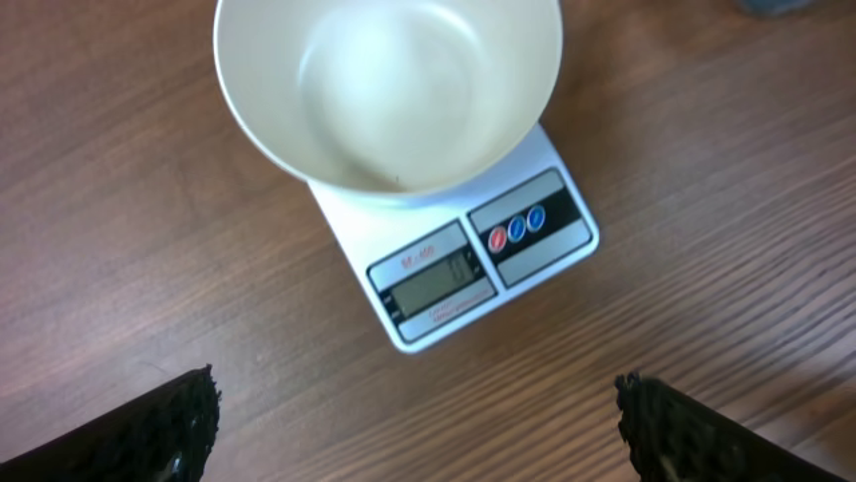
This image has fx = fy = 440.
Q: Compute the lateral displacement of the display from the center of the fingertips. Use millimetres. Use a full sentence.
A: The side-to-side move that centers the gripper on the display is 12 mm right.
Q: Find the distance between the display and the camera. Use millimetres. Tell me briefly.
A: The scene depth at the display is 277 mm.
